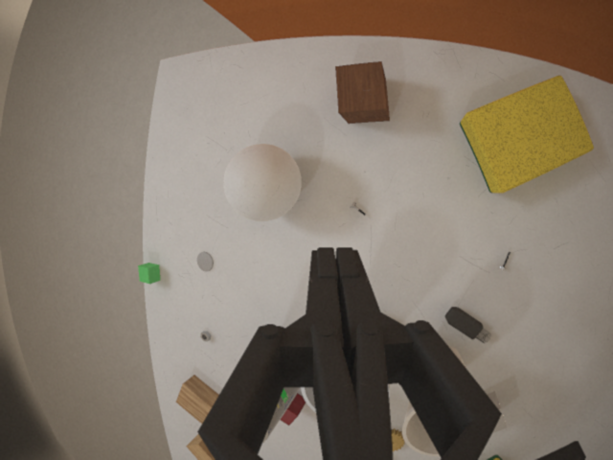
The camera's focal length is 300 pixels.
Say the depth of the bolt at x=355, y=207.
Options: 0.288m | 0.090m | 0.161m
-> 0.288m
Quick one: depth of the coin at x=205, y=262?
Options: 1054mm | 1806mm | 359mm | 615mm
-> 359mm
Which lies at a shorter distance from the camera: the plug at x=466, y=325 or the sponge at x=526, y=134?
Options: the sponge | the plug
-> the sponge
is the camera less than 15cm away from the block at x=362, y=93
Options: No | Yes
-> No
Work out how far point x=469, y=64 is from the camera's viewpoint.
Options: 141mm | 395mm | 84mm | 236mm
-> 236mm
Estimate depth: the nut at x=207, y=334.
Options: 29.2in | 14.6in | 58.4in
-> 14.6in
